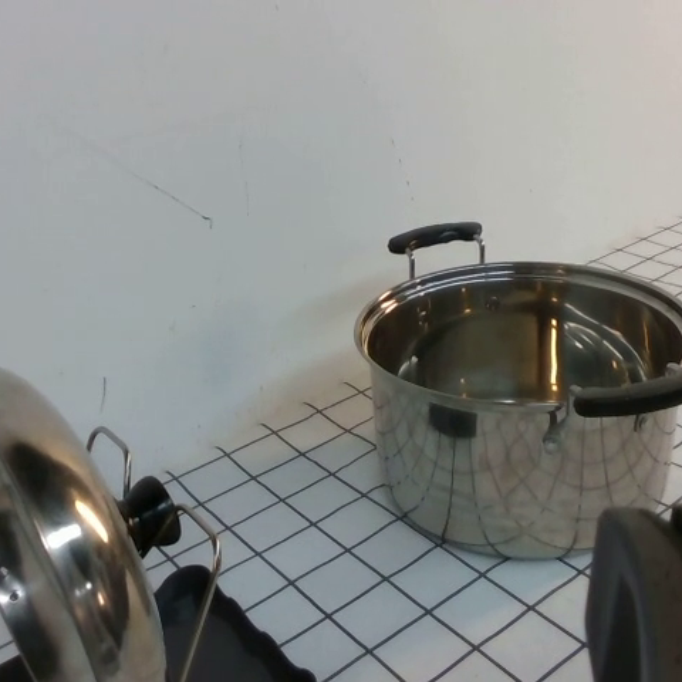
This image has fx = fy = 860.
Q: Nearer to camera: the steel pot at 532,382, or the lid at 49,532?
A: Going with the lid.
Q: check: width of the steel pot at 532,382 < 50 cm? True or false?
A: True
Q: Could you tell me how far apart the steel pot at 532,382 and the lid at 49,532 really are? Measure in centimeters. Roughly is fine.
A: Roughly 45 cm in a straight line.
